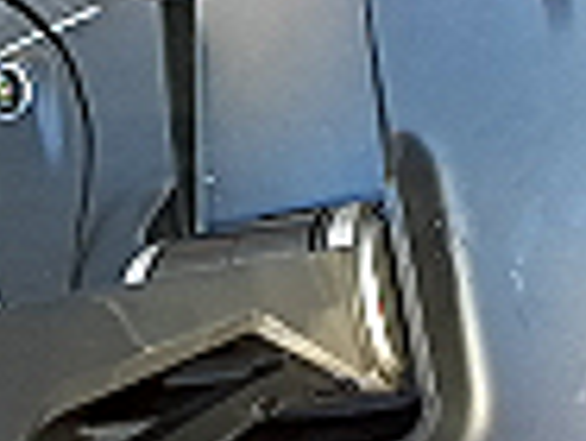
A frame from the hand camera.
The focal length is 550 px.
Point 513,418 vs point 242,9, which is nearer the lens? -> Point 513,418.
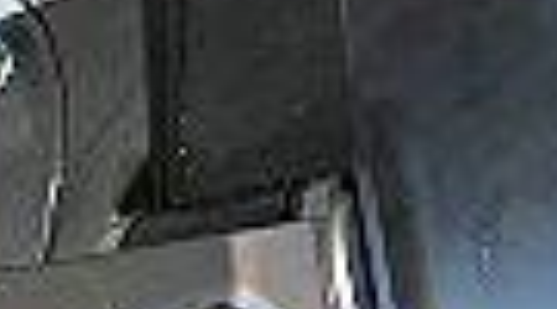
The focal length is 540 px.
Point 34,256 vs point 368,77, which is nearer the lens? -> Point 368,77.
